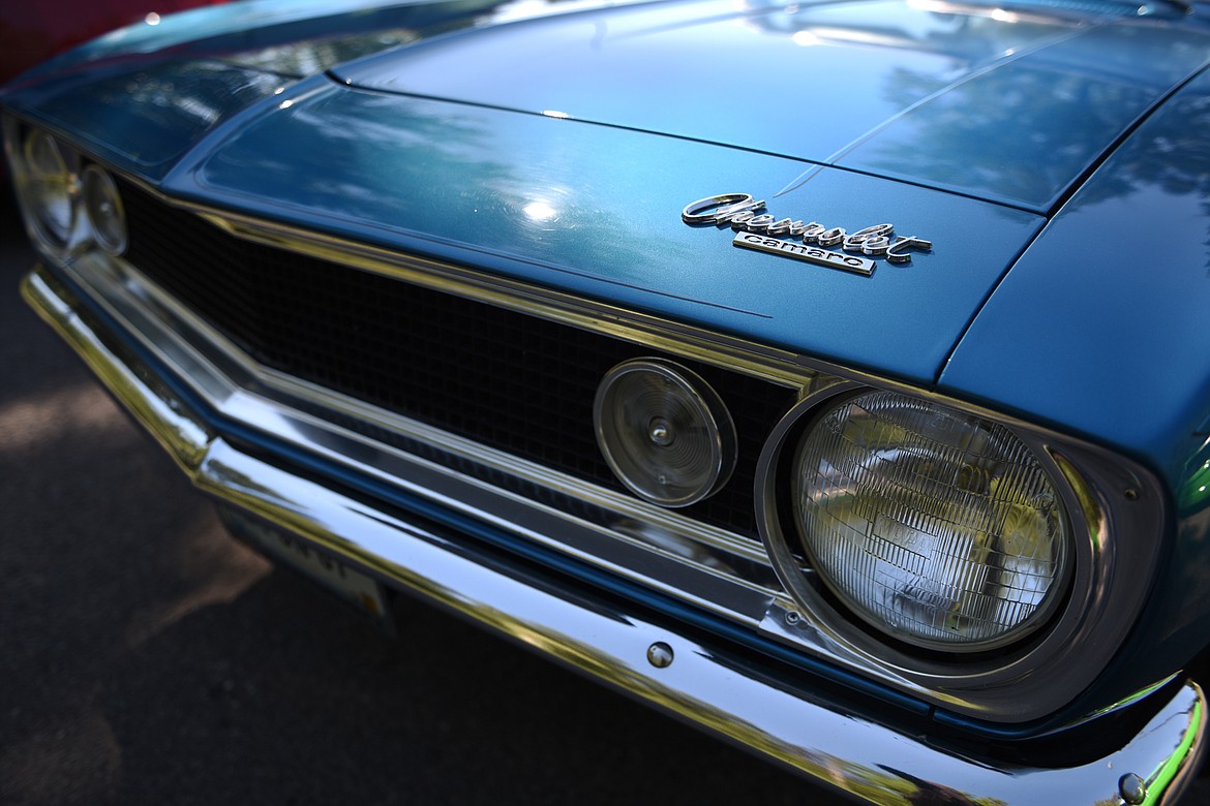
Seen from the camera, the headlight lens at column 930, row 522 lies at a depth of 94.0 centimeters.
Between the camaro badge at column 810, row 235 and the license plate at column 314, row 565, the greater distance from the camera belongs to the license plate.
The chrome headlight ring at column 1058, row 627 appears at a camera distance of 89.1 centimeters.
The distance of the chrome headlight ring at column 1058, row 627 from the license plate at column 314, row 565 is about 64.0 centimeters.
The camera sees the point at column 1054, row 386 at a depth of 85.4 centimeters.
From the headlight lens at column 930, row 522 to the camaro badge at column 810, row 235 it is 20.4 centimeters.
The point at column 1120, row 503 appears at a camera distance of 84.1 centimeters.
